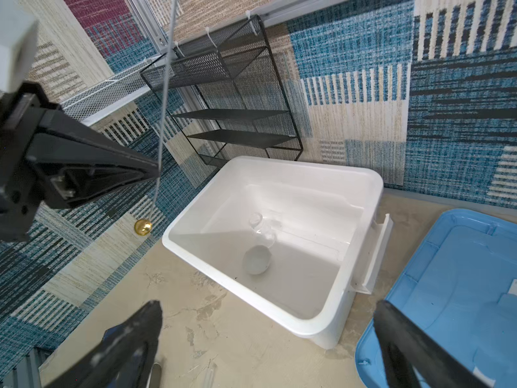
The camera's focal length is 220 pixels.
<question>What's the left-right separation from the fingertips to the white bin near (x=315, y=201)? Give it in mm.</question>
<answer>right by 98 millimetres</answer>
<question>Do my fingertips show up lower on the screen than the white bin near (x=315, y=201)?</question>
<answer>yes</answer>
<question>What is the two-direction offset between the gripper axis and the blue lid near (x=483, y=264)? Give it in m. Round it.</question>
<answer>right by 0.34 metres; down by 0.16 metres</answer>
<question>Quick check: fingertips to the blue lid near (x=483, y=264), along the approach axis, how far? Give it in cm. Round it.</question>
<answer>19 centimetres</answer>
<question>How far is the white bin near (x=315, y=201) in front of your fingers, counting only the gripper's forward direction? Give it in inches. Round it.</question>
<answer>12 inches</answer>
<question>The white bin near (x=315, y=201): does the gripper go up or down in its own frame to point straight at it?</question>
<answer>down</answer>
